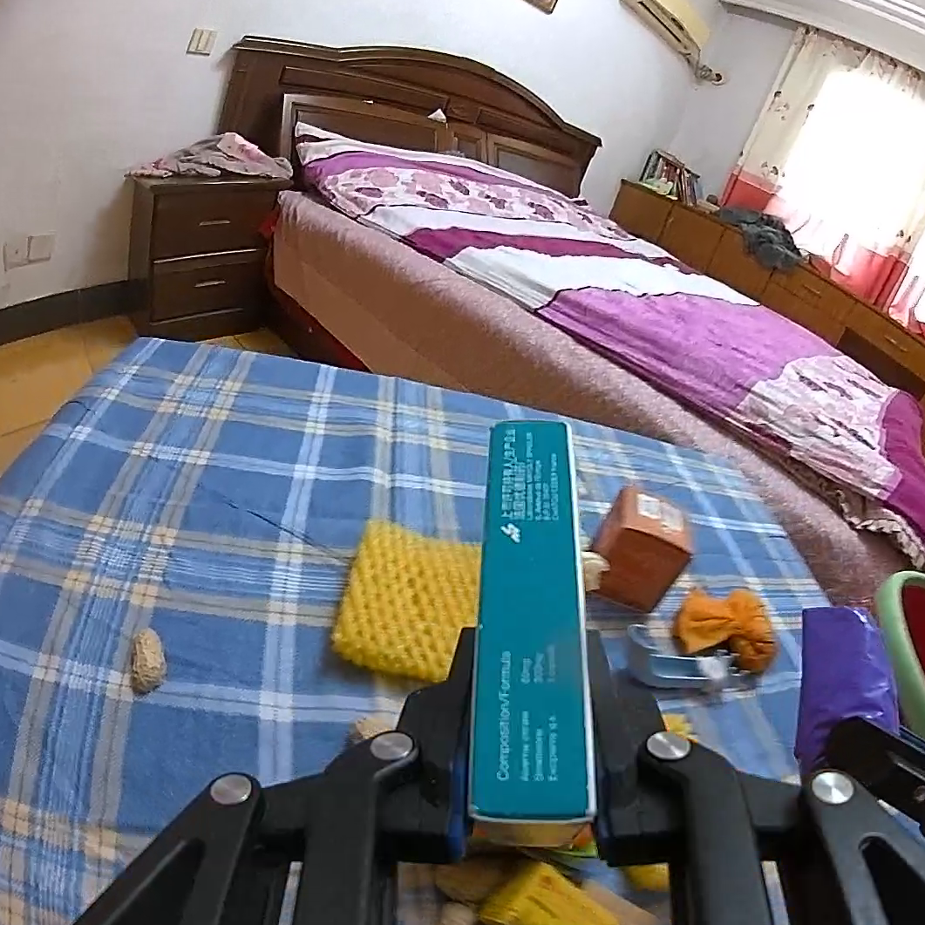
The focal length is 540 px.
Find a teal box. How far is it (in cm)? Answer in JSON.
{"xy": [532, 793], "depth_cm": 7.2}
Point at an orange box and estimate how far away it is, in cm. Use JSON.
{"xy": [642, 538], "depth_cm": 27.5}
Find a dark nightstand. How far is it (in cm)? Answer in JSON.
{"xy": [197, 247], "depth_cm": 118.6}
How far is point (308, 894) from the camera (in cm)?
4.6
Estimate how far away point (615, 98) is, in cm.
246.0
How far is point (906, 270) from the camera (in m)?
2.399
